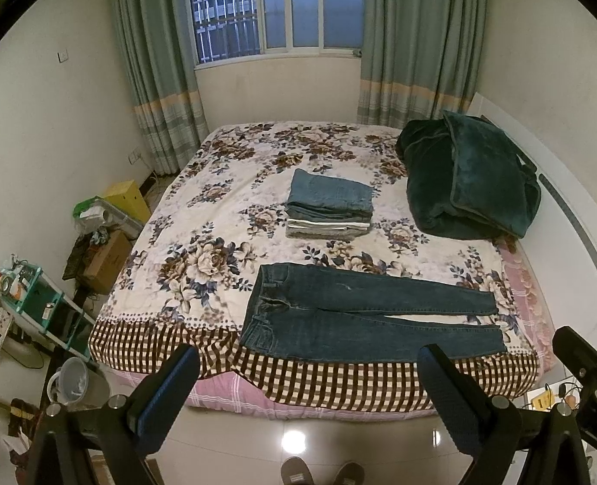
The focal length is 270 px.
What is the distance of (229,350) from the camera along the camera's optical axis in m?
0.69

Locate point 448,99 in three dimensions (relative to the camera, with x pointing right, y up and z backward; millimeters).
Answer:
(1116, 1114, -1539)

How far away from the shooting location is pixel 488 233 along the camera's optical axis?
0.95 metres

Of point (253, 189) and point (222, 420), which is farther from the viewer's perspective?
point (253, 189)

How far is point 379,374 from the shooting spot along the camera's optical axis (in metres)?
0.65

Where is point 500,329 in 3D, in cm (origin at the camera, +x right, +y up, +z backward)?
(71.6, -29.1, -69.0)

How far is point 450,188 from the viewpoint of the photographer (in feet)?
2.91

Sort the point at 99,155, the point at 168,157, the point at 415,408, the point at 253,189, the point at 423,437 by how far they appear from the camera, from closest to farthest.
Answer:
the point at 415,408, the point at 423,437, the point at 253,189, the point at 99,155, the point at 168,157

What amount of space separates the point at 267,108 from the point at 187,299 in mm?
1660

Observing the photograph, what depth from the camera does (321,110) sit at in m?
1.87

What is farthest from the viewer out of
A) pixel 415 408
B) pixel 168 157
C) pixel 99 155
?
pixel 168 157

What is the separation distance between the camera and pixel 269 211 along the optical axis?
1.12m

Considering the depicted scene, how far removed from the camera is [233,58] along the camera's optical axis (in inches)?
64.63

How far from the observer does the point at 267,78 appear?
1.72 meters

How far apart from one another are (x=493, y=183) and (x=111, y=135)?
2.49 meters

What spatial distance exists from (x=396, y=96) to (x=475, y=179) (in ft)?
3.88

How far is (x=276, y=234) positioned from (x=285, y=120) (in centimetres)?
133.9

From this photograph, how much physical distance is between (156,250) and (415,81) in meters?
1.97

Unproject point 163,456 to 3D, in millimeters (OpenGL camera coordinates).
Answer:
(-624, -936, -759)

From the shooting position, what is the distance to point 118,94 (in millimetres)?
1526

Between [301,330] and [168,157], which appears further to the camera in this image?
[168,157]

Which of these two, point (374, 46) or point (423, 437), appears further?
point (374, 46)

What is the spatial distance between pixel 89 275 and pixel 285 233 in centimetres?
129.8
